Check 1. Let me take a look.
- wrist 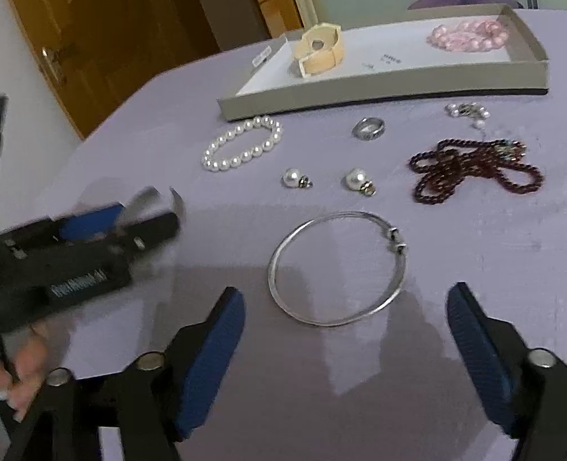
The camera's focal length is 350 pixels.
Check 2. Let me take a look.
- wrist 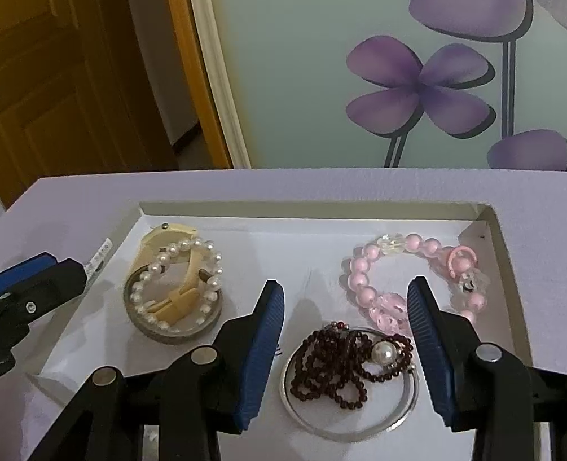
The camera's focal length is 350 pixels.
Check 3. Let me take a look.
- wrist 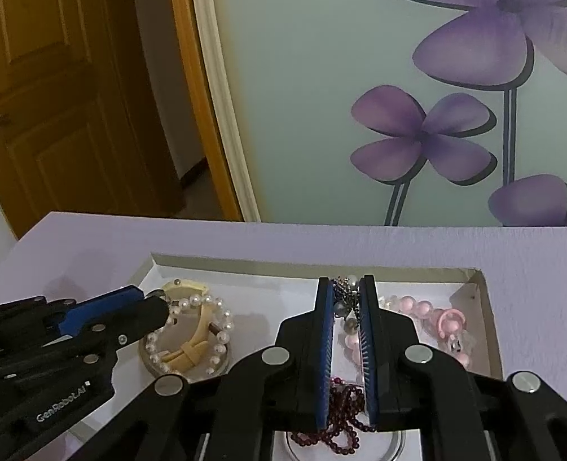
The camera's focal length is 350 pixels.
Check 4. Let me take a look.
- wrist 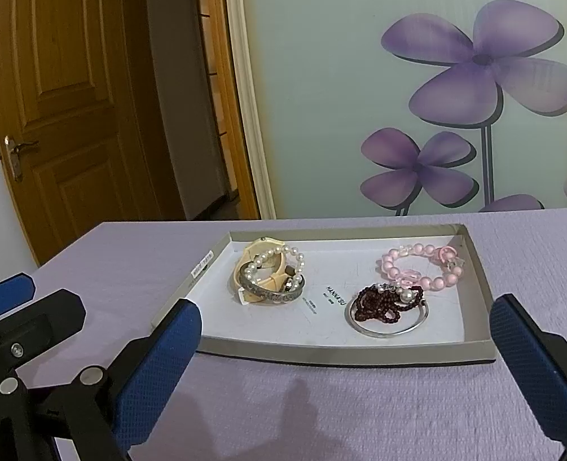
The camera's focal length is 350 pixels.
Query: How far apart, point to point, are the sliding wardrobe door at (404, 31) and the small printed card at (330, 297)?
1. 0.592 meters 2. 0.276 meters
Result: 1.
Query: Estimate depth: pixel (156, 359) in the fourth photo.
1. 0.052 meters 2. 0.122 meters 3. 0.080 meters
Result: 3.
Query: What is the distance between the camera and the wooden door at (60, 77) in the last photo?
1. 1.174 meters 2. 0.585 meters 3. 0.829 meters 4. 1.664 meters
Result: 1.
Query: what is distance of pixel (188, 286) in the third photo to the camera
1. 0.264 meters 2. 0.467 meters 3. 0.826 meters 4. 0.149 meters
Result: 1.
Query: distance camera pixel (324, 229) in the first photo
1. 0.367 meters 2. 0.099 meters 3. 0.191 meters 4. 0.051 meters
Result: 3.
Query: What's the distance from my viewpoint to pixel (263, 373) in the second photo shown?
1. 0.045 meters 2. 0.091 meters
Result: 2.
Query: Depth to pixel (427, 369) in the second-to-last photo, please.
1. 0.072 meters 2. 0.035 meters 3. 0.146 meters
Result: 1.
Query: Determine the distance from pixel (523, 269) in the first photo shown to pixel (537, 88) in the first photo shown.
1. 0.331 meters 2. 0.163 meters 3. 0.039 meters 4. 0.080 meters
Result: 2.
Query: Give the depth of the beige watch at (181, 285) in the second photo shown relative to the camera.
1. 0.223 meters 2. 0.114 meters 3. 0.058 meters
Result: 1.
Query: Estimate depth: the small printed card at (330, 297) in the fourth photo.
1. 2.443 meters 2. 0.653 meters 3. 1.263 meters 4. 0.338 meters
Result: 4.
